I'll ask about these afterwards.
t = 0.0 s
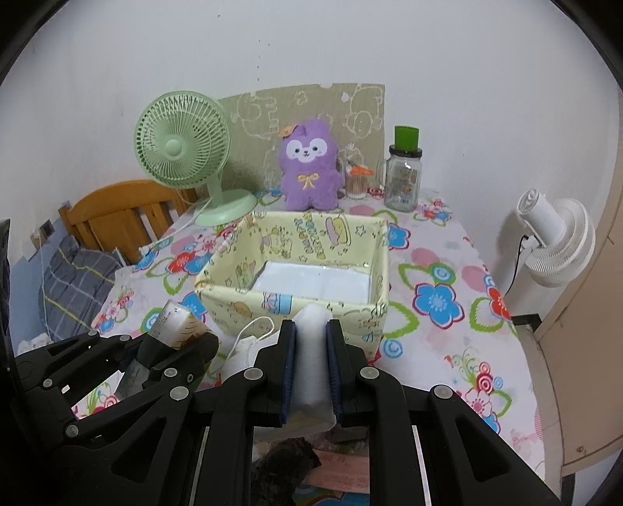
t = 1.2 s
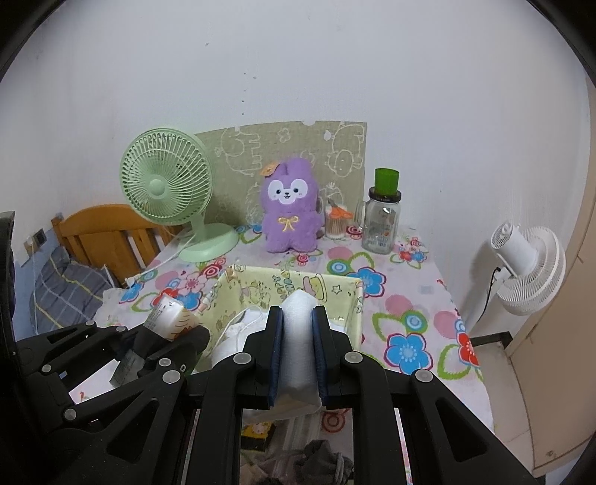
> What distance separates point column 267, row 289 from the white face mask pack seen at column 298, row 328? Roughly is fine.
9 inches
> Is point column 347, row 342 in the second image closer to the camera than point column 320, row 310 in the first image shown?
yep
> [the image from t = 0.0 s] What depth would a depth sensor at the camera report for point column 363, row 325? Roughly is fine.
8 inches
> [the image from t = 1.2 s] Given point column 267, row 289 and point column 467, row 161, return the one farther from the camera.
point column 467, row 161
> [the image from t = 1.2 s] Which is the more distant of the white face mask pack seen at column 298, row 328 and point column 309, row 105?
point column 309, row 105
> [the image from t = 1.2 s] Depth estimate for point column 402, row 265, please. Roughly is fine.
18 inches
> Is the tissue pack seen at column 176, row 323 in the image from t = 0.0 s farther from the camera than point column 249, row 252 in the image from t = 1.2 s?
nope
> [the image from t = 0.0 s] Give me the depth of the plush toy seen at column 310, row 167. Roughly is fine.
19 inches
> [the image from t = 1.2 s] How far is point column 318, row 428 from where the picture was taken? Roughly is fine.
9 inches
